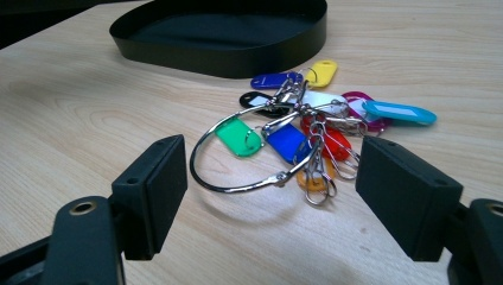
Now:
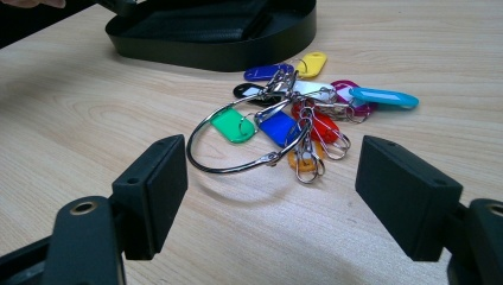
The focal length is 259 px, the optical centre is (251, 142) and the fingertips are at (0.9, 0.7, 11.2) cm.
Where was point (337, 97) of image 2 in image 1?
[349, 111]
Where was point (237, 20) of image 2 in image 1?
[245, 26]
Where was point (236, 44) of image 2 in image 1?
[243, 50]
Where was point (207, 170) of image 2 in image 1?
[211, 187]
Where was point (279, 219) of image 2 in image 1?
[287, 244]
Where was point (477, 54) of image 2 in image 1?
[498, 66]
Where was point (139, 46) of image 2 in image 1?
[143, 50]
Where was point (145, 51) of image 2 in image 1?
[149, 55]
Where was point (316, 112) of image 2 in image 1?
[327, 127]
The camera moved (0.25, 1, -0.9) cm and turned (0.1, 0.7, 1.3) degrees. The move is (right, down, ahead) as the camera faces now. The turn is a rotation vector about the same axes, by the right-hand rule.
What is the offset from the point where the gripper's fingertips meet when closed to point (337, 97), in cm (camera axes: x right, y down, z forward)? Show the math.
In image 1: (349, 111)
Lens distortion: small
Corrected for the turn = (349, 111) rotated by (-0.1, -0.7, -1.3) degrees = (345, 109)
Shift in y = 109 - 97 = 12 px
Pixels from centre = 109 - 142 = -33 px
Depth = (focal length × move down - pixels from centre × move ahead) / shift = (259 × 1 - (-33) × (-0.9)) / 12 = (259 - 29.7) / 12 = 229.3 / 12 = 19.1 cm
Right of the camera = (x - centre x) × depth / focal length = (337 - 251) × 19.1 / 259 = 6.3 cm
Down from the camera = (y - centre y) × depth / focal length = (97 - 142) × 19.1 / 259 = -3.3 cm
Offset = (right, down, depth) - fingertips = (6.3, -3.3, 19.1) - (0.9, 0.7, 11.2) = (5.4, -4.0, 7.9) cm
Between the fingers? no
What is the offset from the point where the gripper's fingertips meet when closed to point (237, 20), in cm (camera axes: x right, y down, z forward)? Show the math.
In image 1: (245, 26)
Lens distortion: small
Corrected for the turn = (245, 26) rotated by (-0.1, -0.7, -1.3) degrees = (239, 27)
Shift in y = 27 - 20 = 7 px, too small to triangulate
Estimated depth ≈ 31.3 cm
Right of the camera = (x - centre x) × depth / focal length = (237 - 251) × 31.3 / 259 = -1.7 cm
Down from the camera = (y - centre y) × depth / focal length = (20 - 142) × 31.3 / 259 = -14.7 cm
Offset = (right, down, depth) - fingertips = (-1.7, -14.7, 31.3) - (0.9, 0.7, 11.2) = (-2.6, -15.4, 20.1) cm
Between the fingers? no
